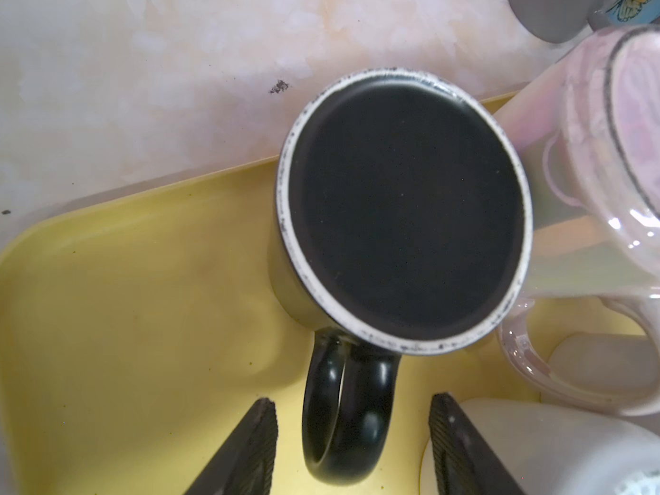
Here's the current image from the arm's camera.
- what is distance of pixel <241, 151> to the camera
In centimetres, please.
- 18 cm
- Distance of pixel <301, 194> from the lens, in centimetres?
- 8 cm
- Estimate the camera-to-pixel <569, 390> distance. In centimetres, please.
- 14 cm
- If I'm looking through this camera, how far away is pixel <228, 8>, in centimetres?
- 20 cm
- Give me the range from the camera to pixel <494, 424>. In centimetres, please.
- 14 cm
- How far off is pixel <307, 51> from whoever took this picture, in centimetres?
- 20 cm
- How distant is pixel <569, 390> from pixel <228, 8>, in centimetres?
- 27 cm
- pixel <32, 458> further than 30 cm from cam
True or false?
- false
